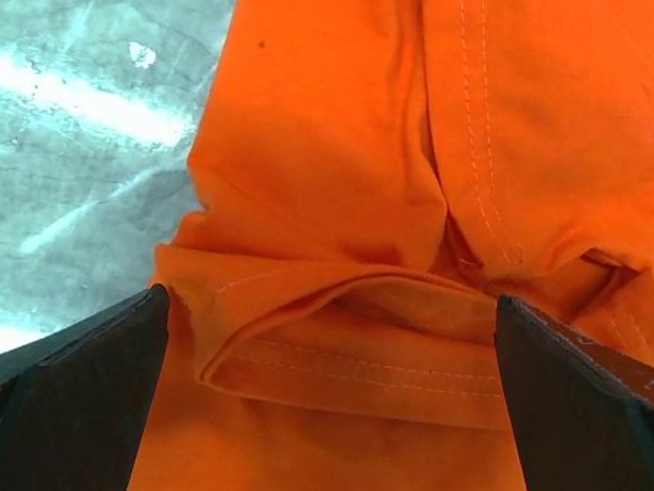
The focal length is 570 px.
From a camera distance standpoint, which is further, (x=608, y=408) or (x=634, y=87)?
(x=634, y=87)

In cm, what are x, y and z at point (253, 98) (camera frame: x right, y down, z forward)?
(-2.2, -4.4, 16.9)

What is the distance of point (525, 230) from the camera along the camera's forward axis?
0.602ft

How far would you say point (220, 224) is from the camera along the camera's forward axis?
0.169 m

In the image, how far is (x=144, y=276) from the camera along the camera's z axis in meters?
0.176

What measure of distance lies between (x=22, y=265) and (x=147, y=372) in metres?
0.060

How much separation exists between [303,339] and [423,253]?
4.6 cm

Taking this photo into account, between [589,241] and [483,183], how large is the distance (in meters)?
0.042

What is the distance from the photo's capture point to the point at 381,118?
0.582ft

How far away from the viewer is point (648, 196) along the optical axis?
19.1cm

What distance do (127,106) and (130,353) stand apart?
3.10 inches

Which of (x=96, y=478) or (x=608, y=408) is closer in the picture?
(x=608, y=408)

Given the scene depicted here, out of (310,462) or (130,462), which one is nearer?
(130,462)

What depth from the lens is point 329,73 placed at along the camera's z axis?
0.172 meters

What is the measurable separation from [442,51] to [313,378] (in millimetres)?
106

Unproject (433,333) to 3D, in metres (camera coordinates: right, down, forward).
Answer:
(0.033, 0.027, 0.176)

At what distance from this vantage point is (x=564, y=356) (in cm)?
9.9

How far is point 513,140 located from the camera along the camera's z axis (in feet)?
0.581

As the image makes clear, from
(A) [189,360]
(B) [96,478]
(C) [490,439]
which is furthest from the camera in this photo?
(C) [490,439]

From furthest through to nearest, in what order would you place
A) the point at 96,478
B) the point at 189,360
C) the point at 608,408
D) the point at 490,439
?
the point at 490,439 → the point at 189,360 → the point at 96,478 → the point at 608,408

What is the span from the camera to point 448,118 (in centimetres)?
17.4

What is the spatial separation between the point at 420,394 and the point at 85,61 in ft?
0.459

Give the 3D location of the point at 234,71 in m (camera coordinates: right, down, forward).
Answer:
(-0.027, -0.051, 0.168)
